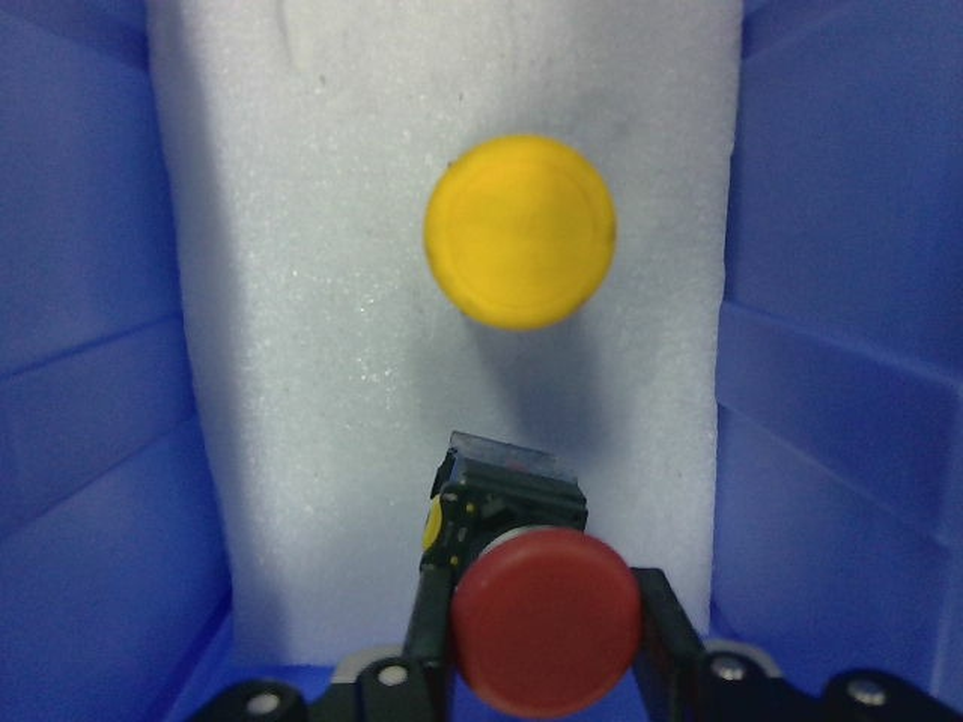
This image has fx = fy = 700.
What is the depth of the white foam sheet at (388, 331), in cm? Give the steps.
Actual size ≈ 17.3 cm
Endpoints: (187, 331), (715, 331)
Size in the image = 715 − 187 = 528 px
Depth = focal length × actual size ÷ size in the image = 700 × 17.3 ÷ 528 = 22.9 cm
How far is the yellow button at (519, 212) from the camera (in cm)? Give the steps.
Actual size ≈ 4.4 cm
Endpoints: (519, 136), (519, 330)
Size in the image = 330 − 136 = 194 px
Depth = focal length × actual size ÷ size in the image = 700 × 4.4 ÷ 194 = 15.9 cm
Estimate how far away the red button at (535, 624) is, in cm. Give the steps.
Actual size ≈ 3.6 cm
Endpoints: (455, 635), (640, 611)
Size in the image = √((640 − 455)² + (635 − 611)²) = 187 px
Depth = focal length × actual size ÷ size in the image = 700 × 3.6 ÷ 187 = 13.5 cm
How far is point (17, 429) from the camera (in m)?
0.139
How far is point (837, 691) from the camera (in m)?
0.105
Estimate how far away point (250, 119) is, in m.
0.218
